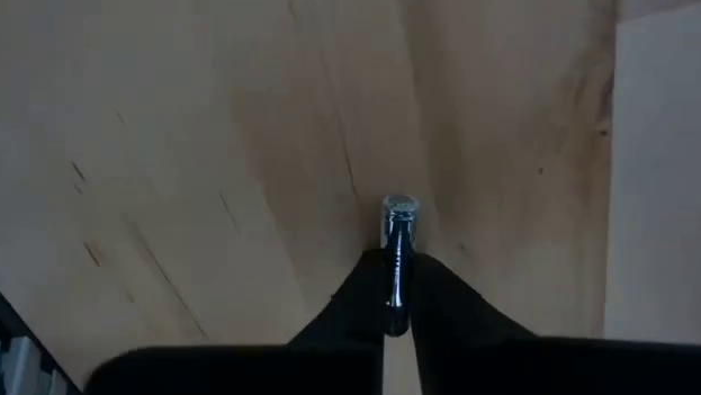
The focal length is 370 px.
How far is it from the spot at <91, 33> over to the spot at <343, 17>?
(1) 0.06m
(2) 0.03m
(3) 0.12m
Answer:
1
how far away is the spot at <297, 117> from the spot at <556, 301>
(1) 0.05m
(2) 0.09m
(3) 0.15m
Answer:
2
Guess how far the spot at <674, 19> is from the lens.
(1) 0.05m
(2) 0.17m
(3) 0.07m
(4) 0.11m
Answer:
3
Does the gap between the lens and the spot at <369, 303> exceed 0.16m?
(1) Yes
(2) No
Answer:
2
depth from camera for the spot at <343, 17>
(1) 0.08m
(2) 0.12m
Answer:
1
